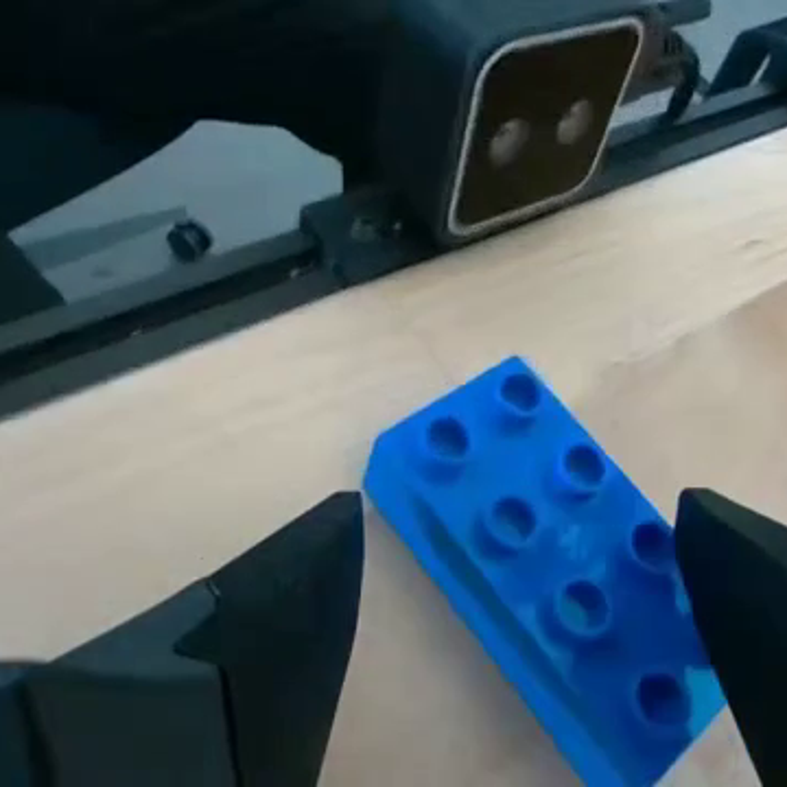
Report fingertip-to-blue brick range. 1.3 centimeters.
